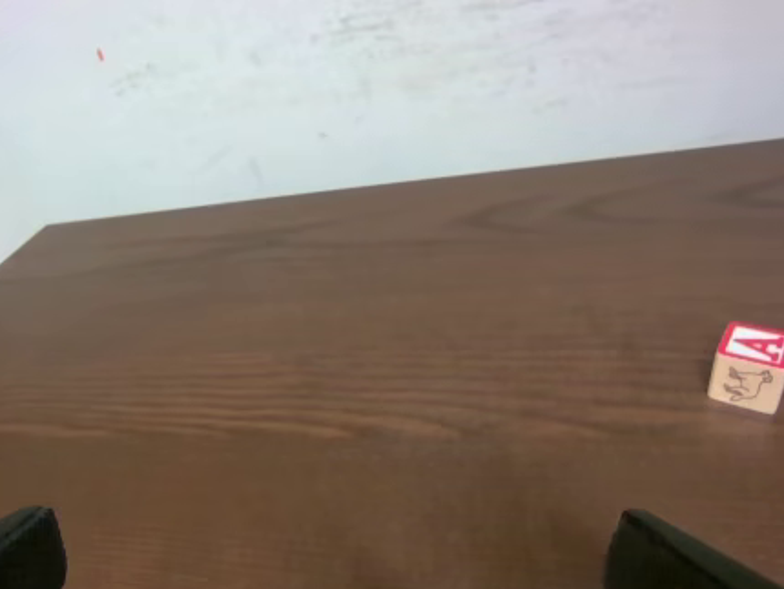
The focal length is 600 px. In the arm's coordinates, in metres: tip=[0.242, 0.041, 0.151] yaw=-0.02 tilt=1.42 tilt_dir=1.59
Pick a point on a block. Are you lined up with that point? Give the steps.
Block: at (755, 349)
Spot straight below the gripper: below the picture
Offset right in the picture ≈ 0.186 m
Offset up in the picture ≈ 0.170 m
Picture right, in the arm's axes = (cos(yaw), sin(yaw)) = (cos(-0.02), sin(-0.02)) = (1.000, -0.020)
Picture up, in the arm's axes = (-sin(yaw), cos(yaw)) = (0.020, 1.000)
Move = offset right * picture right + offset up * picture up = 0.186 * (1.000, -0.020) + 0.170 * (0.020, 1.000) = (0.189, 0.166) m
Goal = tip + move = (0.242, 0.041) + (0.189, 0.166) = (0.431, 0.207) m
Length of the move = sqrt(0.189^2 + 0.166^2) = 0.252 m
Lined up (within 0.02 m)? 0.252 >= 0.02, so no
